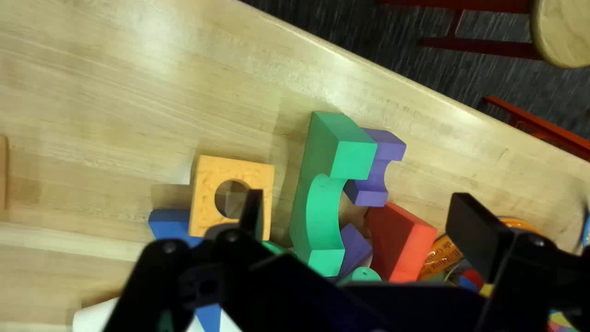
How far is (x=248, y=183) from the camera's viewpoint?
1.092 ft

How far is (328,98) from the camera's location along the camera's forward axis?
0.35 metres

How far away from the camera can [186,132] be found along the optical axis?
32.5 cm

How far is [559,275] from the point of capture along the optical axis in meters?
0.11

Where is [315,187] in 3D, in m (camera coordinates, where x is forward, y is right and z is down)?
(0.347, 0.020, 0.022)

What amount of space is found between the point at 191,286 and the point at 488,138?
0.42 metres

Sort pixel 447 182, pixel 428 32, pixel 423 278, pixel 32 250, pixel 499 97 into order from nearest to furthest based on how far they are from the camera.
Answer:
pixel 32 250 → pixel 447 182 → pixel 423 278 → pixel 428 32 → pixel 499 97

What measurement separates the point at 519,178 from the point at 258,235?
0.47 meters

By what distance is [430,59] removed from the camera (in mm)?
1387

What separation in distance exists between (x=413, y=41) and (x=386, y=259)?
119.1 cm

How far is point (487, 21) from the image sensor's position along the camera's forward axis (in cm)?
137.8

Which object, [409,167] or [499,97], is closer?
[409,167]

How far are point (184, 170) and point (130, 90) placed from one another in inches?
3.54

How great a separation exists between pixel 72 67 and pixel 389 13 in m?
1.23

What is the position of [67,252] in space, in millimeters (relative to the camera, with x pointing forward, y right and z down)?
(352, -237, 90)

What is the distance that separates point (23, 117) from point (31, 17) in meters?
0.08

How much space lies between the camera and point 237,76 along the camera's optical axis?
1.032 ft

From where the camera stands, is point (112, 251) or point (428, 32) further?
point (428, 32)

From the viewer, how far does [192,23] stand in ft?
0.94

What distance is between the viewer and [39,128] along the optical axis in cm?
29.3

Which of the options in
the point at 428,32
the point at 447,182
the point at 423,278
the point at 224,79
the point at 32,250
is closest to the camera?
the point at 224,79

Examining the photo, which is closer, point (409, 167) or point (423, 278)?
point (409, 167)

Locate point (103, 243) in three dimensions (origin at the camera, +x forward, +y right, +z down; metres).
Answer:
(0.356, -0.203, 0.081)
